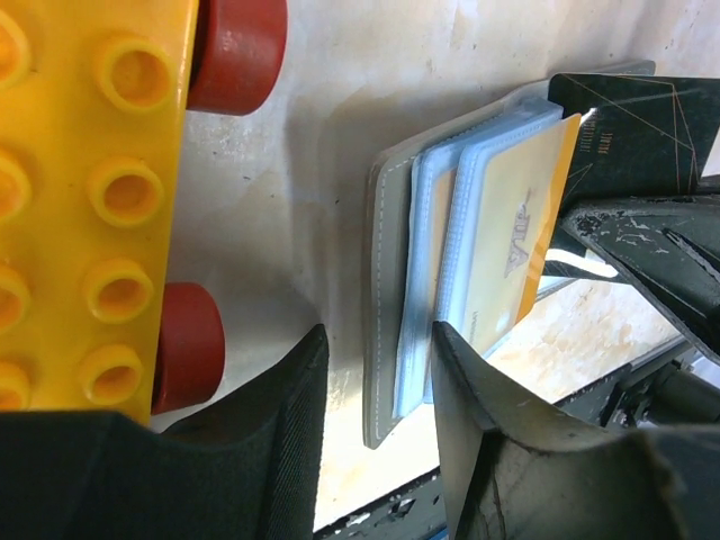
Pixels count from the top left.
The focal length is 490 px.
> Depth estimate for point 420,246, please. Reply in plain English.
Close to 5.0 inches.
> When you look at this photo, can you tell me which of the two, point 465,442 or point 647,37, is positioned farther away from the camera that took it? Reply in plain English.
The more distant is point 647,37.
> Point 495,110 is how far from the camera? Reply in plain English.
I'd say 5.7 inches.
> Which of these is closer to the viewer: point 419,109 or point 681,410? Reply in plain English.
point 419,109
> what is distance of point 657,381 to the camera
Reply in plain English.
Somewhere near 17.5 inches.
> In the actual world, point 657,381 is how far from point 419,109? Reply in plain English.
Around 17.1 inches, point to point.
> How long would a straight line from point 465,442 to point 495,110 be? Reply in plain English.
Somewhere around 3.9 inches.
